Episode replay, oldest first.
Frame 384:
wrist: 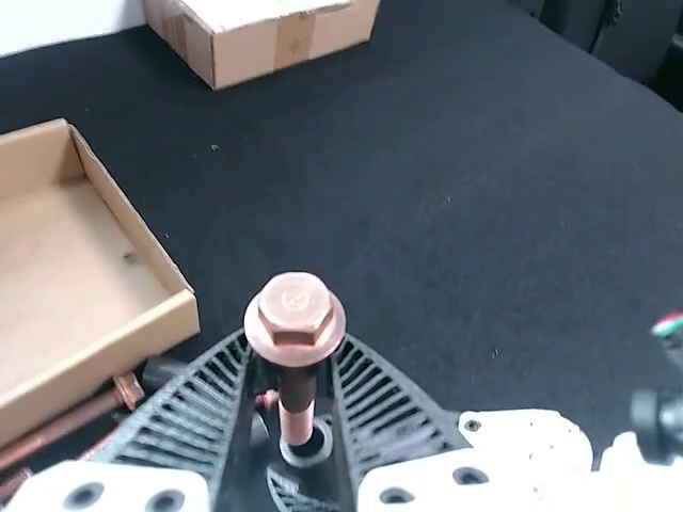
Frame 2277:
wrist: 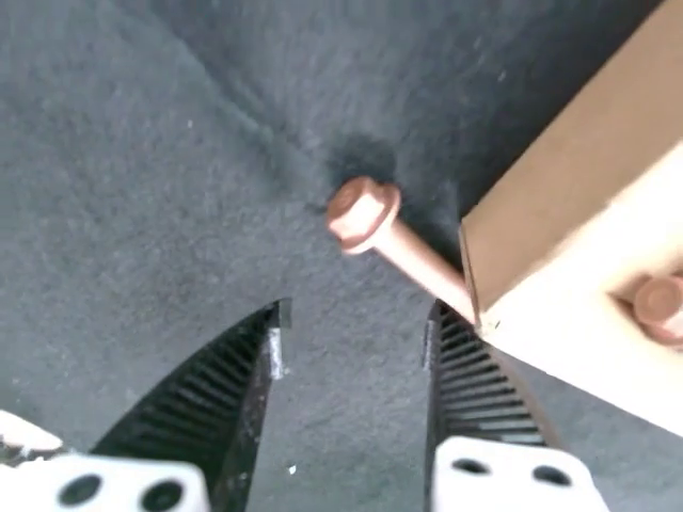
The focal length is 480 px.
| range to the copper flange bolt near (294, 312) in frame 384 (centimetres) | 10.6 |
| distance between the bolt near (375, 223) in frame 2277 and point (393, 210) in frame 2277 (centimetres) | 0.5 |
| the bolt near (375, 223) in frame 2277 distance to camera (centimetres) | 11.8 |
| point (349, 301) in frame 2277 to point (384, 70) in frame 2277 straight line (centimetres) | 6.6 |
